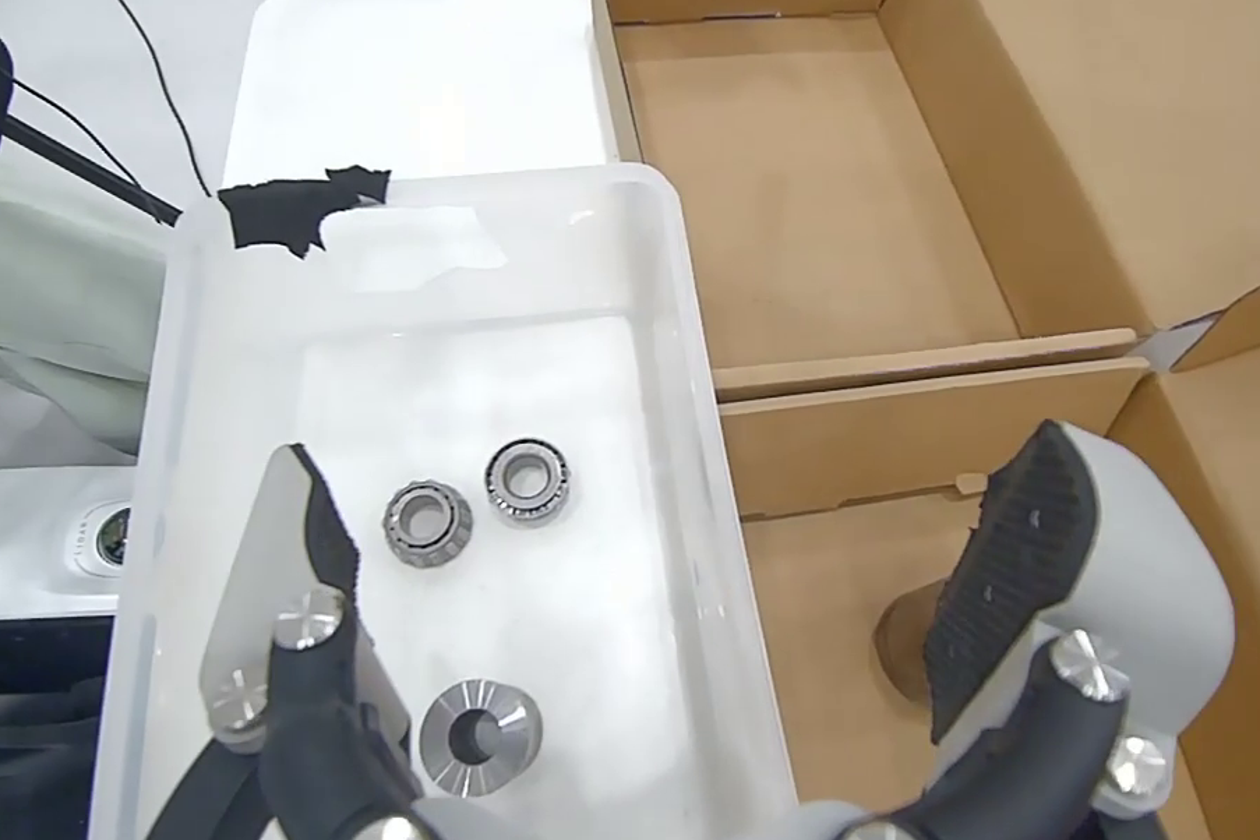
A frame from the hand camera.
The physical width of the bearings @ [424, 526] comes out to 0.04 metres.
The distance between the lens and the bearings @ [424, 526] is 0.30 metres.
